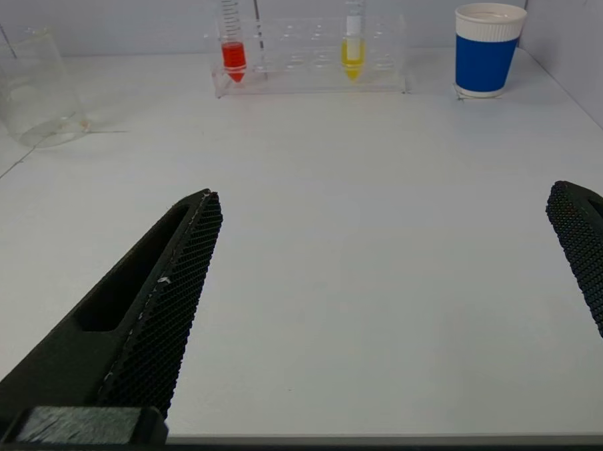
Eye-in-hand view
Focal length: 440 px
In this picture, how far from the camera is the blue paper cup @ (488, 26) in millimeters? Around 456mm.
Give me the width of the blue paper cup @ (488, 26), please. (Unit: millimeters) Around 63mm.
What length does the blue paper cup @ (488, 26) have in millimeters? Around 109mm.
